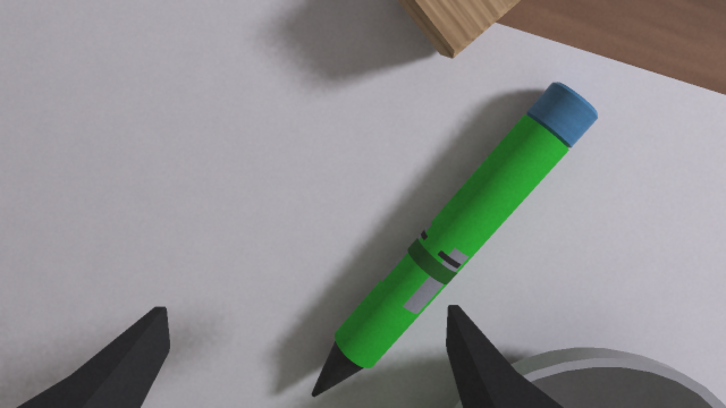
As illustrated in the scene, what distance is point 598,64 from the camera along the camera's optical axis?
169 mm

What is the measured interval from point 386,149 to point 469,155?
2.6cm

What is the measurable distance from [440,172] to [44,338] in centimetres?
14.4

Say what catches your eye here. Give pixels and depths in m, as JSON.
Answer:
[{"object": "marker", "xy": [458, 231], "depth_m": 0.166}]

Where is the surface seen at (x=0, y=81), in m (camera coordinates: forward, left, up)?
(0.165, 0.106, 0.036)

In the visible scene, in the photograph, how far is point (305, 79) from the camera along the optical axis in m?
0.17

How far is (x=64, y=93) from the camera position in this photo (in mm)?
166

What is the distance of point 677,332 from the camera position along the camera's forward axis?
0.20m

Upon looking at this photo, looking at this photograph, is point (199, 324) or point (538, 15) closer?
point (538, 15)

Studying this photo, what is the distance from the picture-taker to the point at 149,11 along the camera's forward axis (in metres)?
0.16

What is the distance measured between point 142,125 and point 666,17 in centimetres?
15.9

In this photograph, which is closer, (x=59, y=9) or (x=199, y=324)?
(x=59, y=9)

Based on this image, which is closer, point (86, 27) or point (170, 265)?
point (86, 27)

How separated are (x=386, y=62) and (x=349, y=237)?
56mm

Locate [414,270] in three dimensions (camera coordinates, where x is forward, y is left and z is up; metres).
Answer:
(0.171, -0.016, -0.020)

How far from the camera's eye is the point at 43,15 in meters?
0.16

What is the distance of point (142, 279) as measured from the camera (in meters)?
0.18

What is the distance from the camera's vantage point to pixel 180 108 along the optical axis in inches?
6.64
